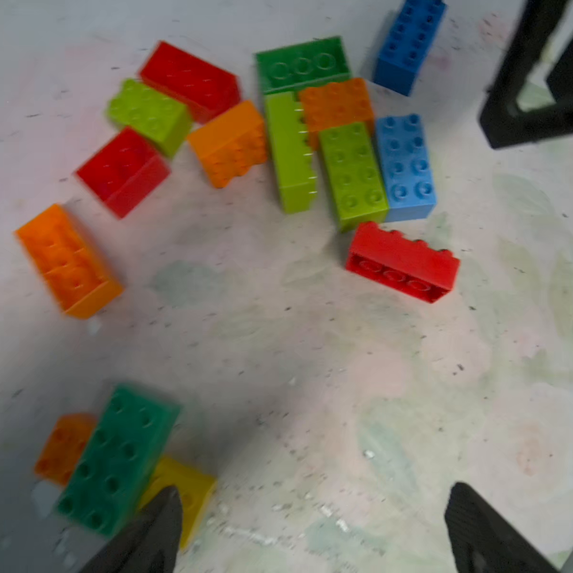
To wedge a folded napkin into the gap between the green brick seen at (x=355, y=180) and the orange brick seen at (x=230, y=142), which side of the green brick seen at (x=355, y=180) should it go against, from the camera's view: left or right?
left
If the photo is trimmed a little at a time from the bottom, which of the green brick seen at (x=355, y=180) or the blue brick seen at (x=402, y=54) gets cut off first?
the green brick
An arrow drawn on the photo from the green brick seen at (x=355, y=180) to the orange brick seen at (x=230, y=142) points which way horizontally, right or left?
left
